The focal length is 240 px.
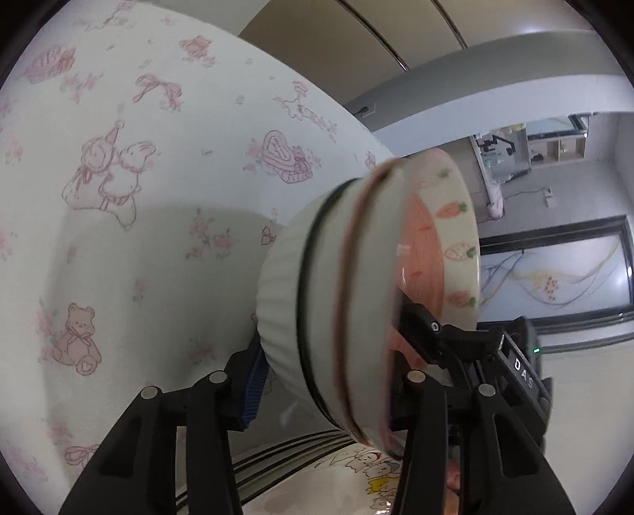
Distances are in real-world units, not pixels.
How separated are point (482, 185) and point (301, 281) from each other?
158.5 centimetres

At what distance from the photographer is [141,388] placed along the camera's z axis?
75 millimetres

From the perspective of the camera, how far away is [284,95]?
0.508 ft

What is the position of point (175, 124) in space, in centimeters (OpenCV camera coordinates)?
(-7.4, -7.5, 9.6)

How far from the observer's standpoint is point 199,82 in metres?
0.105

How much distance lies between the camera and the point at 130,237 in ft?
0.265

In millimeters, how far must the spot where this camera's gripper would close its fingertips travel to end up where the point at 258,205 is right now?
77

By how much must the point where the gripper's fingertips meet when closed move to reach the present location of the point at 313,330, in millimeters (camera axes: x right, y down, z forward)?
(-1, -15, -56)

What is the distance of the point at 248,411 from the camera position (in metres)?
0.074

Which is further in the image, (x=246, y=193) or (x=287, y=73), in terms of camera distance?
(x=287, y=73)

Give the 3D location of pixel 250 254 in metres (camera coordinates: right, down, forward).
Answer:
(-0.035, -0.007, 0.124)

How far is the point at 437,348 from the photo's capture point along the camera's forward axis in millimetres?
112

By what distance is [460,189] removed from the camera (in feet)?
0.412

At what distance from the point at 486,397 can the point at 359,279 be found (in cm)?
6.4

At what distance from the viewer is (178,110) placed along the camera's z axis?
97 mm

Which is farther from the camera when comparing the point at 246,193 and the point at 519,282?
the point at 519,282

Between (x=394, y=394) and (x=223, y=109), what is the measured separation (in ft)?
0.559

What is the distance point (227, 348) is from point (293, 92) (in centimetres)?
19.3

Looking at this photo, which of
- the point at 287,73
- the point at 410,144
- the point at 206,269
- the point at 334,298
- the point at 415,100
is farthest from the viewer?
the point at 410,144

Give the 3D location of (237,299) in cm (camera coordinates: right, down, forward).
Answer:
(-3.9, 1.6, 11.7)

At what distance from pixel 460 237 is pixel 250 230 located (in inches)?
5.17

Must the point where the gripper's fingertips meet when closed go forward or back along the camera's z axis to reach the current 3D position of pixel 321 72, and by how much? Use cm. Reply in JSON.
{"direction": "forward", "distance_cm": 54.3}

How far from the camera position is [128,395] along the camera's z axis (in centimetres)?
6.9

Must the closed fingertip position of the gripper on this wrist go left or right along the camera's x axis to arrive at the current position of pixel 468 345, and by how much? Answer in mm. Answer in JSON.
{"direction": "right", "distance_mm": 78}

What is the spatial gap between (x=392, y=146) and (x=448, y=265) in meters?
1.176

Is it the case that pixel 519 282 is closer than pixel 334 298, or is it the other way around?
pixel 334 298

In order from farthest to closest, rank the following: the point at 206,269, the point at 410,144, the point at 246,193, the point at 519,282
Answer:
the point at 519,282
the point at 410,144
the point at 246,193
the point at 206,269
